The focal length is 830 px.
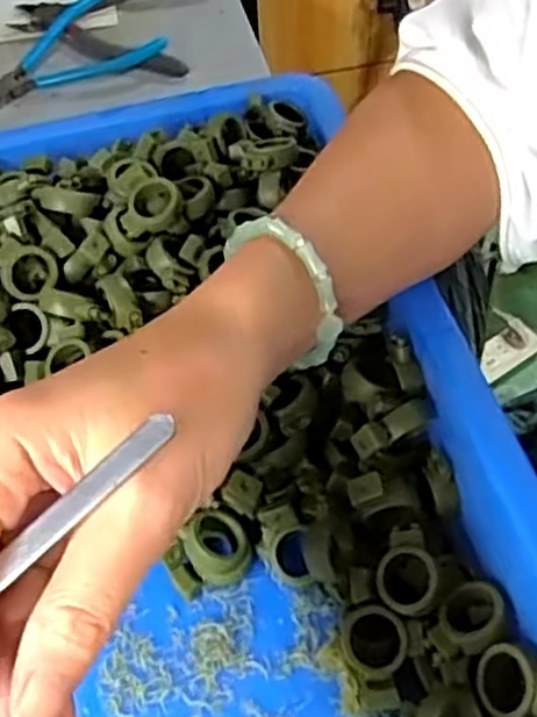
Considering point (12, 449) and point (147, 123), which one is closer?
point (12, 449)

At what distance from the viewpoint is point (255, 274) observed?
11.27 inches

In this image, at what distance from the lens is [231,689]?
0.351 m

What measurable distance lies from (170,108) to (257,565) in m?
0.262

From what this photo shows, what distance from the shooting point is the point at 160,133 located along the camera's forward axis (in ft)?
1.466

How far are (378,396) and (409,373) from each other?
0.074ft

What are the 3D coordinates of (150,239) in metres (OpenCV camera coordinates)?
(-0.059, -0.059, 0.409)

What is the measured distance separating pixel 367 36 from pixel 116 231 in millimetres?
608

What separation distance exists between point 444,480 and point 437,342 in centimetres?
6.0

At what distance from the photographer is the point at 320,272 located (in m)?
0.295

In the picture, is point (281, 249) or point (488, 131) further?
point (488, 131)

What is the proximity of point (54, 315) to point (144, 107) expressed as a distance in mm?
155

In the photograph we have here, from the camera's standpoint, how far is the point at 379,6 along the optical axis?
2.753 feet

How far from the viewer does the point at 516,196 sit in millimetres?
374

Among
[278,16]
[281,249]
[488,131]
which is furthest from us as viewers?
[278,16]

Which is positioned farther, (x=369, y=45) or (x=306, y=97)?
(x=369, y=45)

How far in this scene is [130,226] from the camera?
0.403m

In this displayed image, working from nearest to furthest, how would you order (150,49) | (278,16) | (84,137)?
(84,137), (150,49), (278,16)

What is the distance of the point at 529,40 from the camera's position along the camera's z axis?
312 millimetres

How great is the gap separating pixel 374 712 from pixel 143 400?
0.181m

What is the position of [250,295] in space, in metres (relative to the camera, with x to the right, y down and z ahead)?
(-0.006, -0.021, 0.278)

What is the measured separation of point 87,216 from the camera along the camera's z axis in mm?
416

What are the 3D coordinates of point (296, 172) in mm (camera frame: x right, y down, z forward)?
(15, -98, 434)
